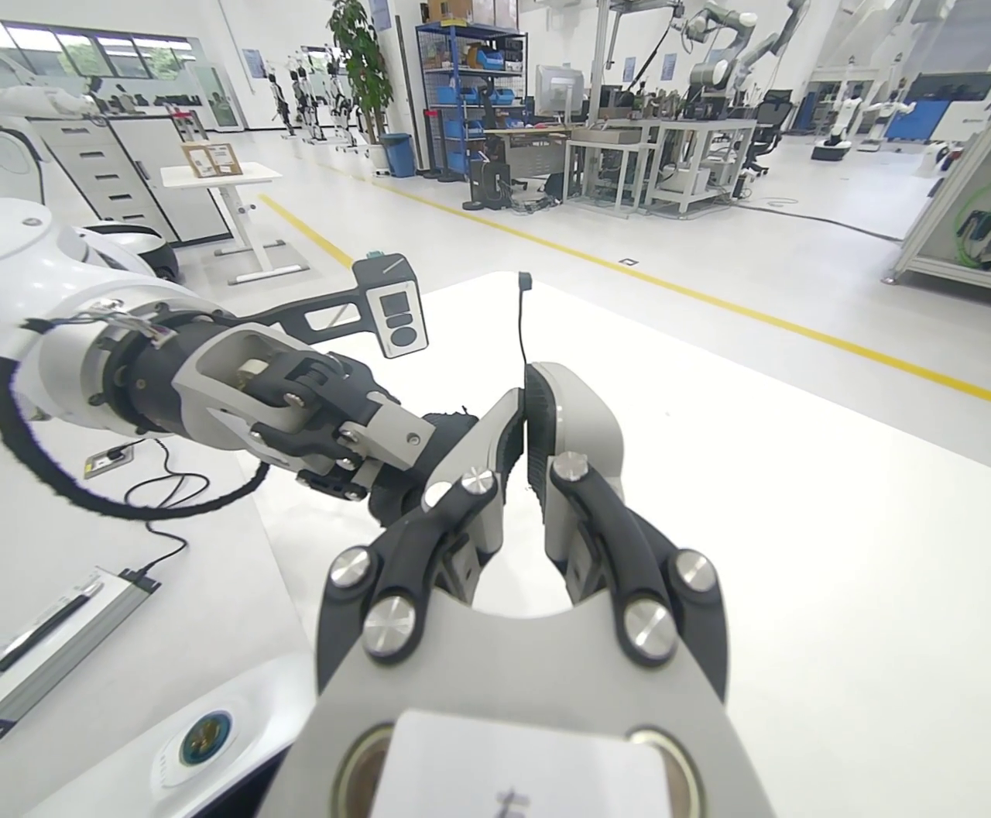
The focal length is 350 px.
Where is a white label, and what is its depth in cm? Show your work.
Position in the image: (445, 765)
Endpoints: (385, 764), (663, 764)
Size in the image = 663 − 385 = 278 px
True size ≈ 3.6 cm
Depth = focal length × true size / size in the image = 350 × 3.6 / 278 = 4.5 cm
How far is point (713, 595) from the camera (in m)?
0.064
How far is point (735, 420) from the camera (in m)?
0.423
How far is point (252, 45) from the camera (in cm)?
516.5
